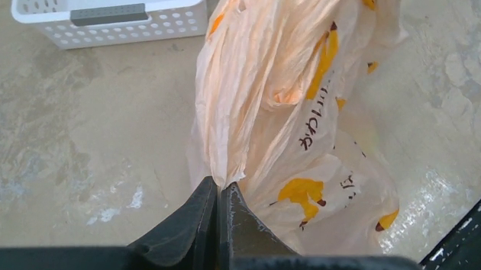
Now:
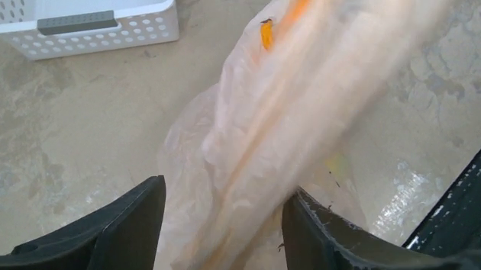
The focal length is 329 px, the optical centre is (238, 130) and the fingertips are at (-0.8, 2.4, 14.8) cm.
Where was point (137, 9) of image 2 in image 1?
[167, 3]
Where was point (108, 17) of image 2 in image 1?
[139, 10]
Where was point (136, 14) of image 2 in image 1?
[166, 8]
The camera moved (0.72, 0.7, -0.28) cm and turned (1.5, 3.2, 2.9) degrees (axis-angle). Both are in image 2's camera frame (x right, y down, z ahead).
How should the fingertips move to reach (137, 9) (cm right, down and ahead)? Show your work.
In image 1: (167, 3)
Lens distortion: small
With the camera's turn undone = (167, 3) rotated by (-1.5, -3.2, -2.9) degrees = (142, 15)
Shift in y = 15 − 9 = 6 px, too small to triangulate
Depth by eye ≈ 33.8 cm
Right of the camera ≈ -10.5 cm
Down from the camera ≈ -12.6 cm
Offset = (right, down, depth) − fingertips = (-10.5, -12.6, 33.8) − (-0.8, 2.4, 14.8) = (-9.7, -15.0, 19.0) cm
Would the fingertips close on that exact spot? no
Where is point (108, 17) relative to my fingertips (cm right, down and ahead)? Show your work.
In image 1: (139, 10)
Lens distortion: small
With the camera's turn undone = (139, 10) rotated by (-1.5, -3.2, -2.9) degrees = (114, 23)
Shift in x = 114 − 108 = 6 px, too small to triangulate
Depth by eye ≈ 33.6 cm
Right of the camera ≈ -13.5 cm
Down from the camera ≈ -11.7 cm
Offset = (right, down, depth) − fingertips = (-13.5, -11.7, 33.6) − (-0.8, 2.4, 14.8) = (-12.7, -14.1, 18.8) cm
Would the fingertips close on that exact spot? no
